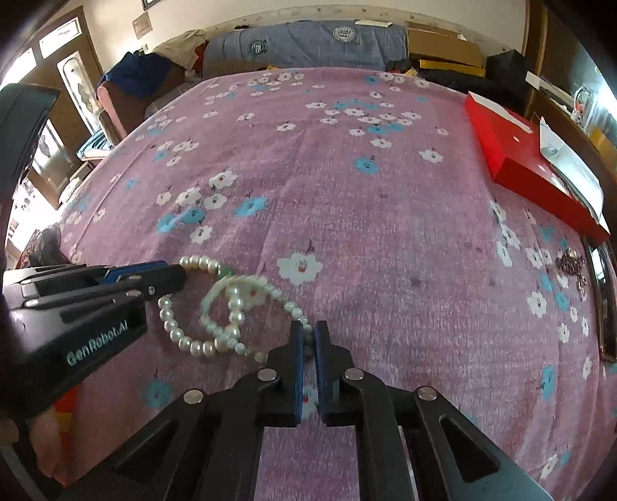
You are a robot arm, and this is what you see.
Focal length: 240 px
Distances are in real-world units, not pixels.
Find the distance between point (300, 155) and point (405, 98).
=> 23.8 cm
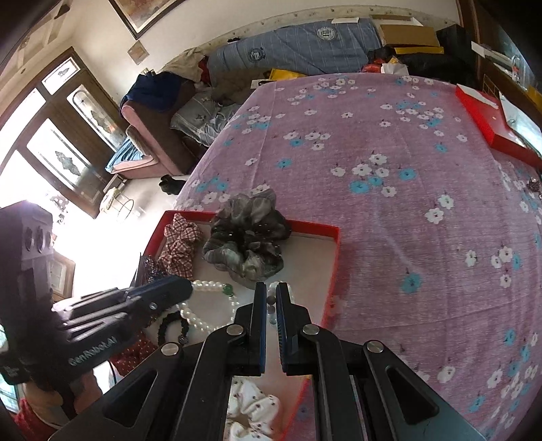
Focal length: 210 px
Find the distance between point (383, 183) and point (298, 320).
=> 23.5 cm
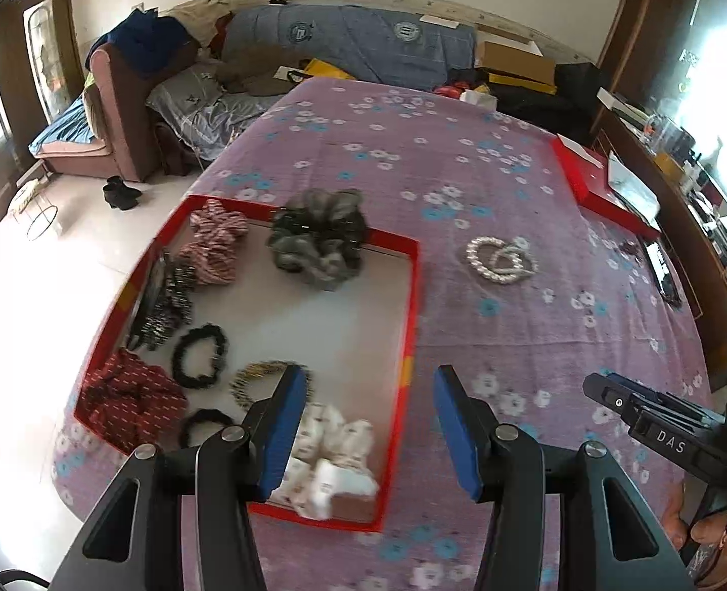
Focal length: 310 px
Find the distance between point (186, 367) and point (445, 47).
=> 167.3 cm
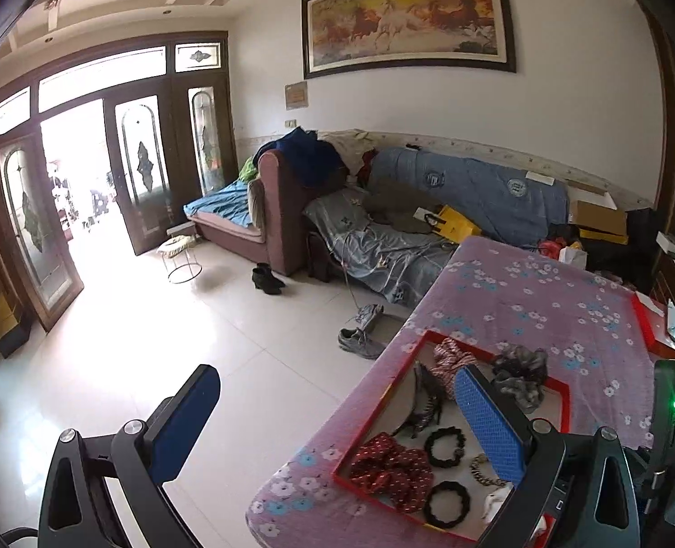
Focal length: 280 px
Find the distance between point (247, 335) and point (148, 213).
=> 227.7 cm
